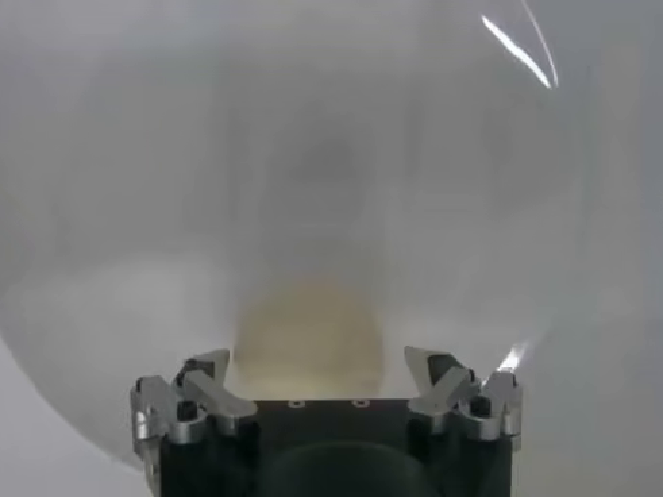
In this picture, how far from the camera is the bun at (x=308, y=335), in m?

Roughly 0.244 metres.

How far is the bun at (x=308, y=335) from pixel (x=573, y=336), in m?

Best guess: 0.179 metres.

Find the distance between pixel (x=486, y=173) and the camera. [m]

I'd say 0.268 metres.

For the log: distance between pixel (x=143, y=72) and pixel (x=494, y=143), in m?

0.196 metres or so.

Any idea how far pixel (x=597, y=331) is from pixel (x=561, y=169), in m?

0.111 metres

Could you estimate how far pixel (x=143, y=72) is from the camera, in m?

It's roughly 0.211 metres from the lens.

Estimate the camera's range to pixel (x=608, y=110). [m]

Roughly 0.295 metres.

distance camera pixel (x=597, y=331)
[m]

0.305 metres.

